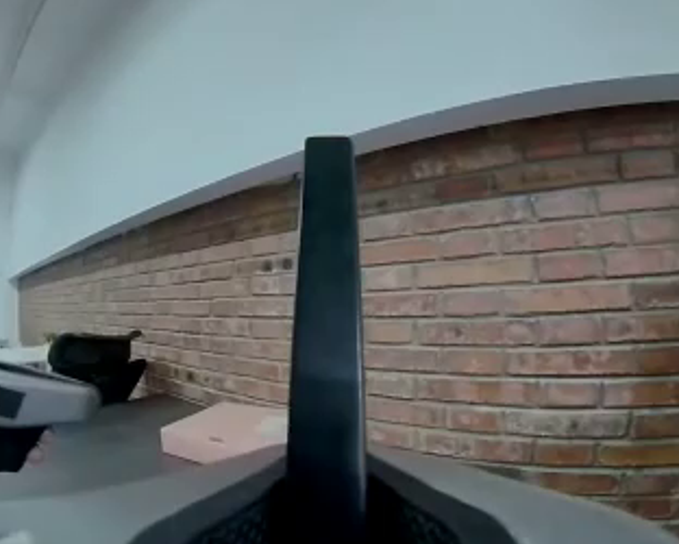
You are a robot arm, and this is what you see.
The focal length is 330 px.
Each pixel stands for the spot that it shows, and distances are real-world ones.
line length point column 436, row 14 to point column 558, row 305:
60.1 centimetres
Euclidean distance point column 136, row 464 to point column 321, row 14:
111.4 centimetres
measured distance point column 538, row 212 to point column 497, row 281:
15.3 centimetres
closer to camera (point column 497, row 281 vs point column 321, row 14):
Point column 497, row 281
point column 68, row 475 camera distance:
47.0 centimetres
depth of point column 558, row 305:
53.8 centimetres
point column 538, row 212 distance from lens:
56.6 centimetres
